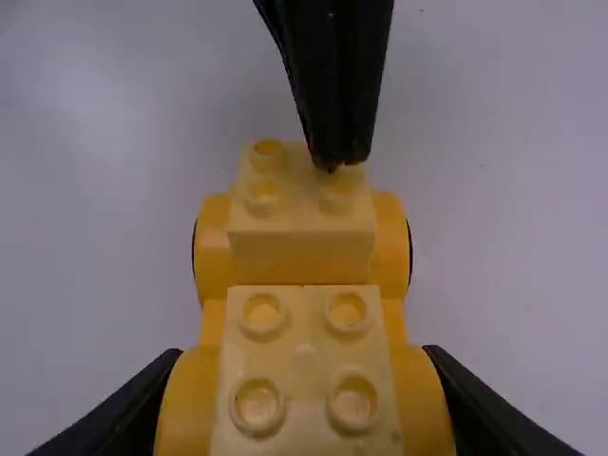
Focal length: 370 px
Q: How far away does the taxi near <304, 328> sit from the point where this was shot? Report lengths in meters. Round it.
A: Depth: 0.07 meters.
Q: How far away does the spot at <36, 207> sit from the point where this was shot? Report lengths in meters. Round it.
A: Depth: 0.14 meters.
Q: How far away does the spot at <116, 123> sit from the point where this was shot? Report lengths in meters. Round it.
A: Depth: 0.18 meters.
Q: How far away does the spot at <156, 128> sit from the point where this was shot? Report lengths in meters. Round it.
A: Depth: 0.17 meters.
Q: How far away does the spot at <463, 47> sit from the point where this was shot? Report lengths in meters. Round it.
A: Depth: 0.22 meters.
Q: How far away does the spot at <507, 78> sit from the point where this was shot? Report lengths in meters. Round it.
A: Depth: 0.20 meters.
